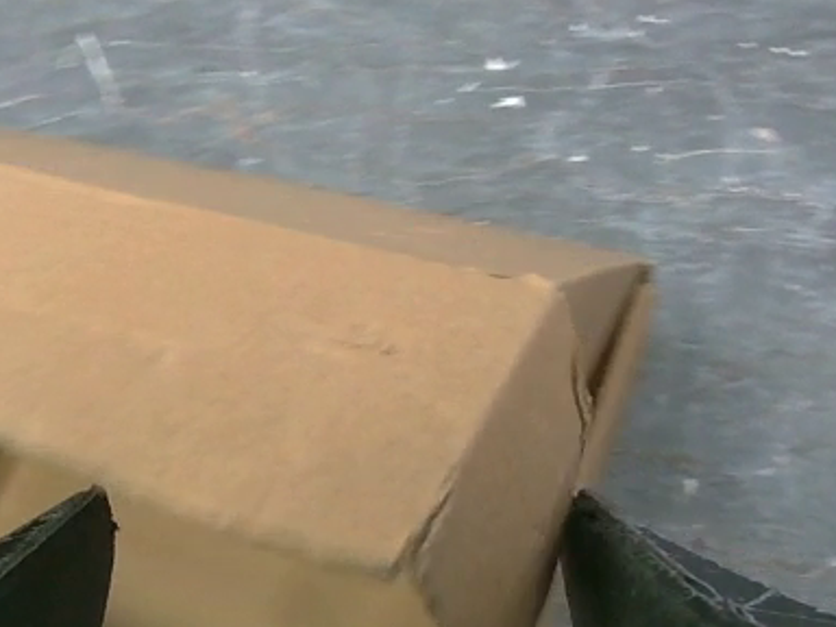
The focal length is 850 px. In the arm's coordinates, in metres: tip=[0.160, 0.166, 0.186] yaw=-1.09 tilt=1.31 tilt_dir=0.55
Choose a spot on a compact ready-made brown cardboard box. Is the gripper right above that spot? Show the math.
Compact ready-made brown cardboard box: at (340, 403)
Spot straight below the gripper: (333, 512)
Error right in the image ≈ 0.011 m
Error up in the image ≈ 0.002 m
Image right, in the arm's axes = (cos(yaw), sin(yaw)) = (cos(-1.09), sin(-1.09)) = (0.462, -0.887)
Image up, in the arm's axes = (-sin(yaw), cos(yaw)) = (0.887, 0.462)
Move = error right * image right + error up * image up = 0.011 * (0.462, -0.887) + 0.002 * (0.887, 0.462) = (0.007, -0.009) m
Goal = tip + move = (0.160, 0.166) + (0.007, -0.009) = (0.167, 0.157) m
Distance to move = sqrt(0.007^2 + (-0.009)^2) = 0.011 m
Lined up (within 0.02 m)? 0.011 < 0.02, so yes
